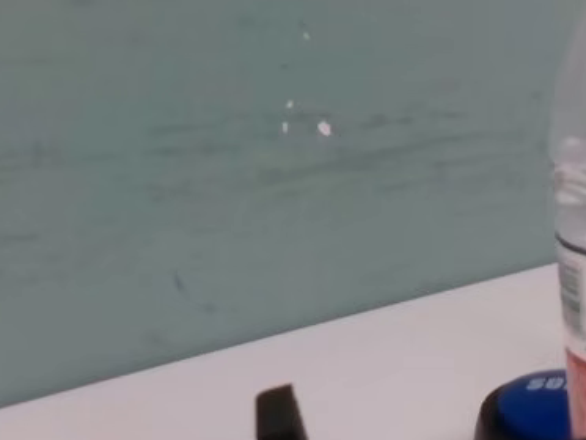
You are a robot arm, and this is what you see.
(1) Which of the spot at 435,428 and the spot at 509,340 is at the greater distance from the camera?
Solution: the spot at 509,340
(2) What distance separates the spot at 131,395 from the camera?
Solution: 53 centimetres
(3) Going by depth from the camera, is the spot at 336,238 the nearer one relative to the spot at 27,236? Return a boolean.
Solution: false
